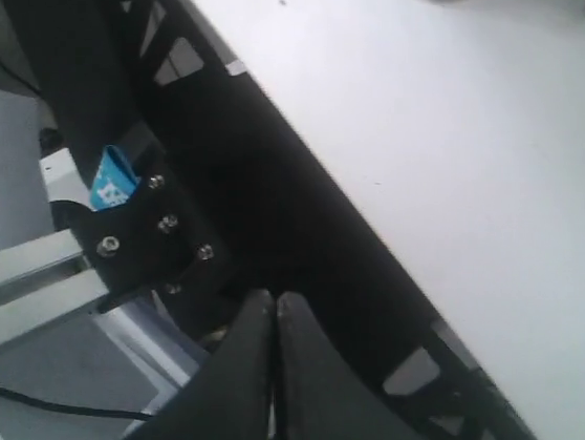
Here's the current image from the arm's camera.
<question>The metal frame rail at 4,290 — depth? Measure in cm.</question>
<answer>20.1 cm.</answer>
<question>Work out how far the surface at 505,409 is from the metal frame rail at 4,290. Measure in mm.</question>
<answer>217 mm.</answer>
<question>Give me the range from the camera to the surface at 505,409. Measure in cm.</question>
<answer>23.9 cm.</answer>
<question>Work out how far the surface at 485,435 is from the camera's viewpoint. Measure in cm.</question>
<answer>24.6 cm.</answer>
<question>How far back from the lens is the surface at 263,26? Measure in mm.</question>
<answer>266 mm.</answer>
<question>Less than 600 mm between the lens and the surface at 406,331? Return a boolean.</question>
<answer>True</answer>
